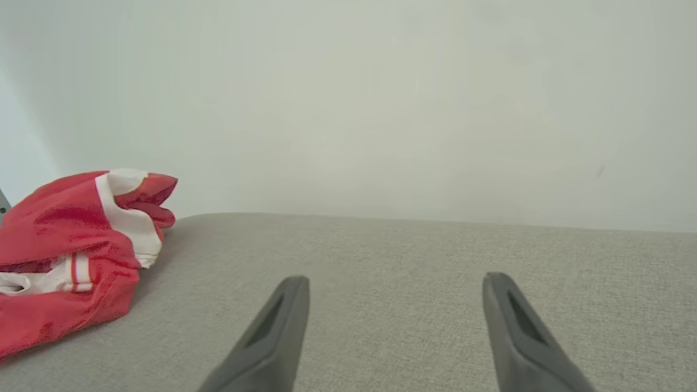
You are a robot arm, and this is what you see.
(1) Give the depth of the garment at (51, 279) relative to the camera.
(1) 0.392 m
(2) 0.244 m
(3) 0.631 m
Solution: (1)
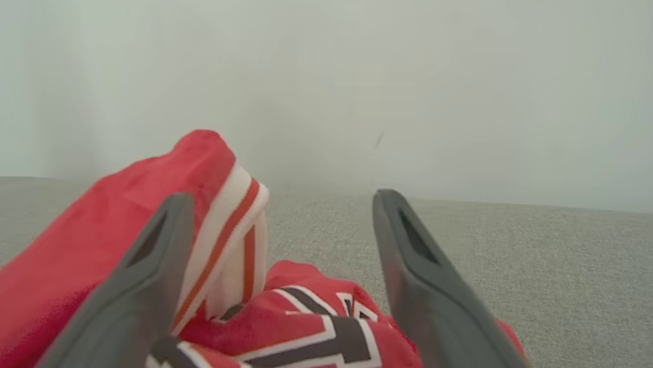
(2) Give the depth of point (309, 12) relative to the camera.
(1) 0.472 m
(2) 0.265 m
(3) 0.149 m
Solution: (1)
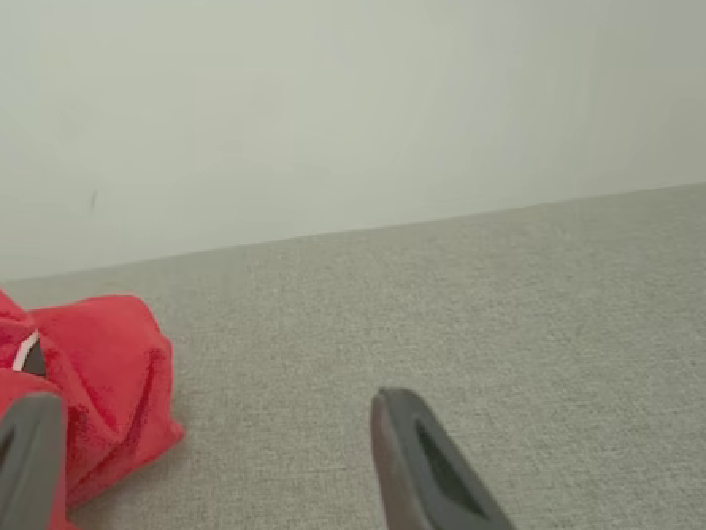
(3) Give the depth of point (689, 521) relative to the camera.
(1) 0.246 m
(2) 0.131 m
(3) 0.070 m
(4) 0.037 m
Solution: (1)
